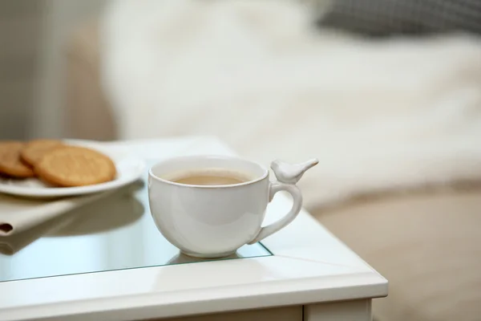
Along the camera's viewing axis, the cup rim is 75.4 centimetres out.
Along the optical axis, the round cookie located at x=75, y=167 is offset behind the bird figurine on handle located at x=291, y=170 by 13.8 centimetres.
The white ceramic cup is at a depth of 75.6 centimetres.
